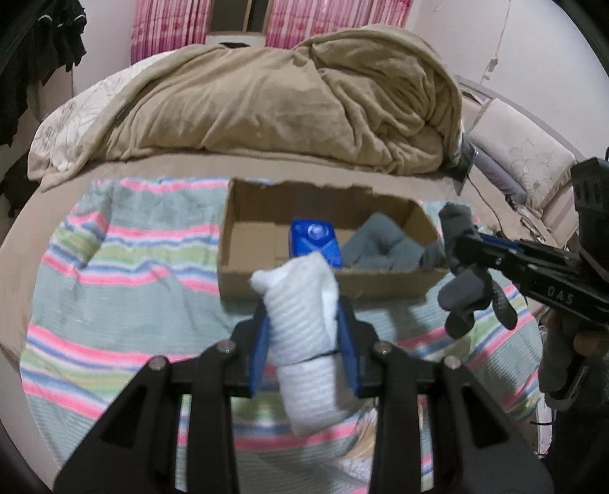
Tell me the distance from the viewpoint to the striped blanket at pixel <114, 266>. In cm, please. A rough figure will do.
about 22cm

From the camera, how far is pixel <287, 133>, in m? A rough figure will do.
about 0.45m

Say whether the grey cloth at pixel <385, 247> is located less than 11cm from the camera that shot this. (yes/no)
no

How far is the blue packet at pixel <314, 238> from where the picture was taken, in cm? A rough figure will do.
about 28cm

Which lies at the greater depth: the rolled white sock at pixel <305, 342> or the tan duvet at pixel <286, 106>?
the tan duvet

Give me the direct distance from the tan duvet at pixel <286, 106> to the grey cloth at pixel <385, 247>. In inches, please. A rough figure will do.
about 14in

